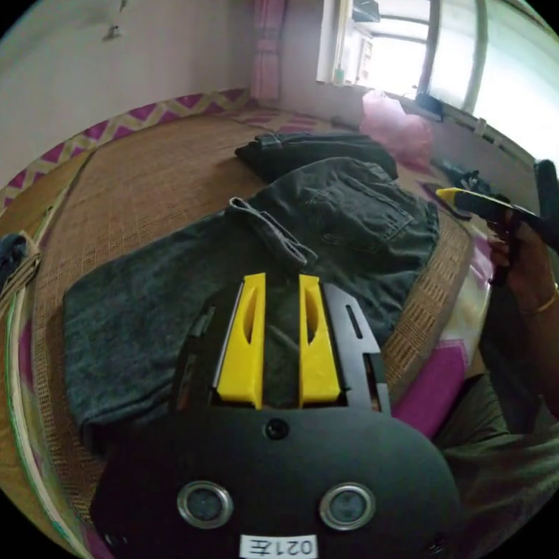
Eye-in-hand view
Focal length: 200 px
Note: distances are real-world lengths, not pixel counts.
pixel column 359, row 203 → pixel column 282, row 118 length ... 1127 mm.
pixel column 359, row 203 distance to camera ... 330 mm.
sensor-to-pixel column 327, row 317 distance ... 90 mm.
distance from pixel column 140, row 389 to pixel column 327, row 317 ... 204 mm.
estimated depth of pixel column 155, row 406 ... 155 mm.
